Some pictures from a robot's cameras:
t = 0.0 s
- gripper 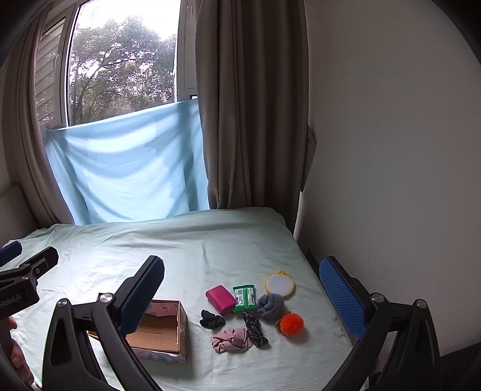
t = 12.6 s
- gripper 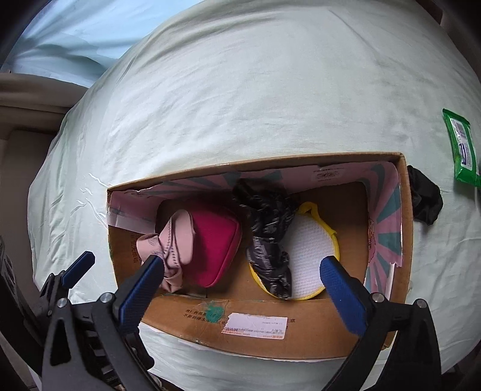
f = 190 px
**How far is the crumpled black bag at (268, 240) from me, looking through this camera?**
16.9 centimeters.

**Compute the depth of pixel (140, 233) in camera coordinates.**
23.7 centimeters.

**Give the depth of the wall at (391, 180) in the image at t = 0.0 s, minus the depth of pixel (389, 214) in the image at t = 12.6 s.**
31.6 centimeters.

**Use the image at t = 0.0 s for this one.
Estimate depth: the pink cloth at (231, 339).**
45.7 centimeters.

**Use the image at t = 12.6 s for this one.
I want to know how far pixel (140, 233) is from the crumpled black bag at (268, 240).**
18.3 centimeters.

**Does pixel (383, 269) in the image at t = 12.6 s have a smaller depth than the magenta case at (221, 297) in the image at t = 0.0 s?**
Yep.

